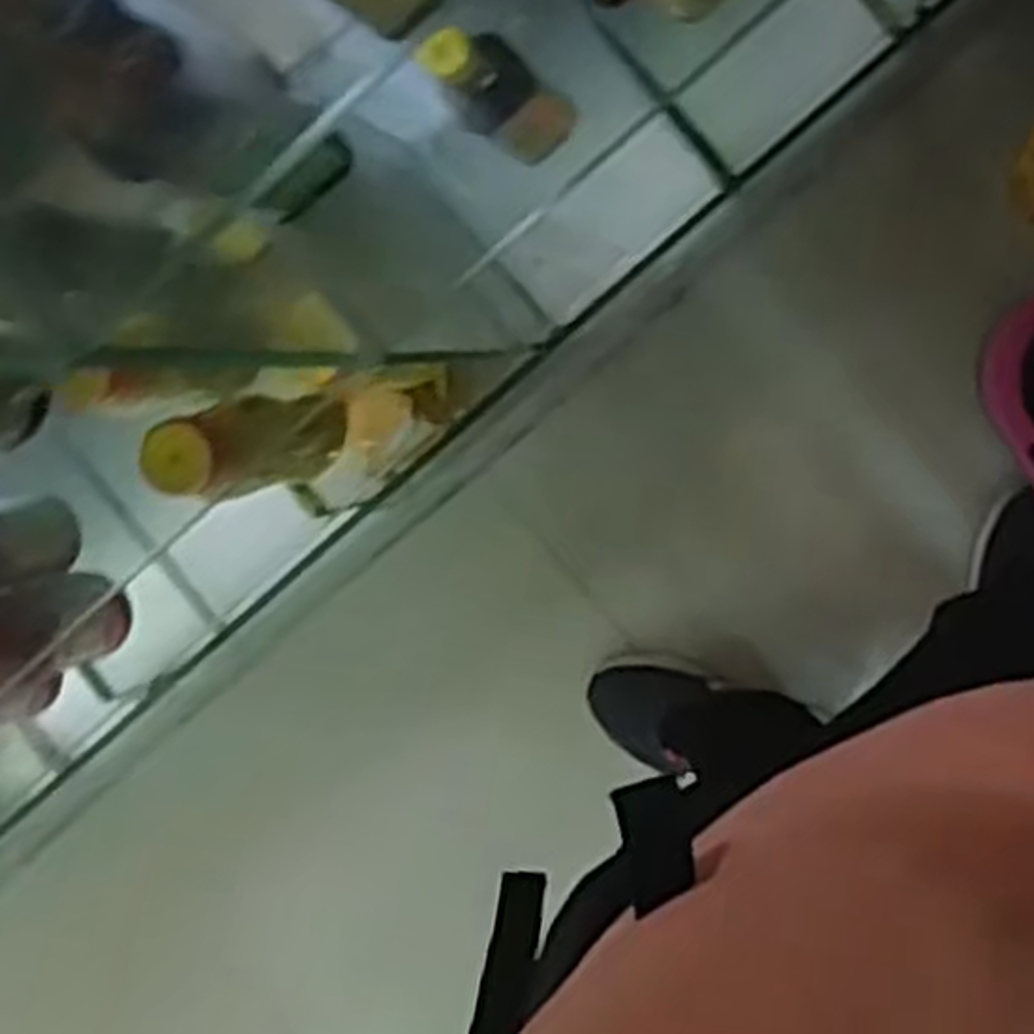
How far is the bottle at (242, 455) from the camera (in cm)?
98.6
